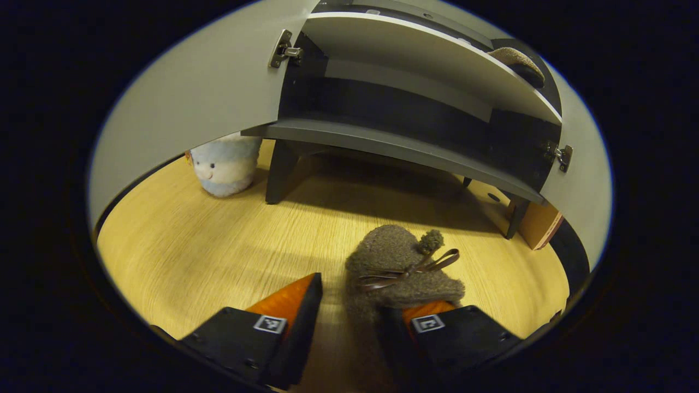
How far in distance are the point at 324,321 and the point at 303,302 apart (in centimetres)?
5.8

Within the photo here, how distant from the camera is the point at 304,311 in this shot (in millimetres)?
82

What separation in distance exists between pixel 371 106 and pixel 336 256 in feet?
1.263

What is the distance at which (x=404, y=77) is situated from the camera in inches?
12.29

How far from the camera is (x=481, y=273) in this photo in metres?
0.183

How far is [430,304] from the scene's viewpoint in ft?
0.274

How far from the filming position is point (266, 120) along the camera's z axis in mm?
152

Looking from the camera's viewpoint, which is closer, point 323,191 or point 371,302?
point 371,302

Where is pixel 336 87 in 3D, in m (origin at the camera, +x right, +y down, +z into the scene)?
(-0.030, -0.311, 0.343)

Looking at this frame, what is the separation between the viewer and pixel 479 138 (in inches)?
14.94

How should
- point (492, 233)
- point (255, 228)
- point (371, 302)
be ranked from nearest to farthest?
point (371, 302) → point (255, 228) → point (492, 233)

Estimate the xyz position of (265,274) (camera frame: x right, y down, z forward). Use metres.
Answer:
(-0.086, 0.087, 0.150)

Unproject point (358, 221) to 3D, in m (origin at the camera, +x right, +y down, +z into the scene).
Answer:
(0.014, 0.035, 0.248)

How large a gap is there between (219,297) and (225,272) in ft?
0.115

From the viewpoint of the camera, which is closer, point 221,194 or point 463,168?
point 463,168

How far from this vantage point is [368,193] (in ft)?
1.040

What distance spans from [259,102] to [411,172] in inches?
16.47

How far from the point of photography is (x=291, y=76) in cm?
18.5

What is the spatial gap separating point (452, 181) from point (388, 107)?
31.7 centimetres

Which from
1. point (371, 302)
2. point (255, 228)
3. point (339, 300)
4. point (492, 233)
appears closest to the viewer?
point (371, 302)

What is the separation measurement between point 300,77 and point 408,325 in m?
0.356

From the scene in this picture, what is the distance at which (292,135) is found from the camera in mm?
169

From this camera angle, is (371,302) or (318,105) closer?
(371,302)
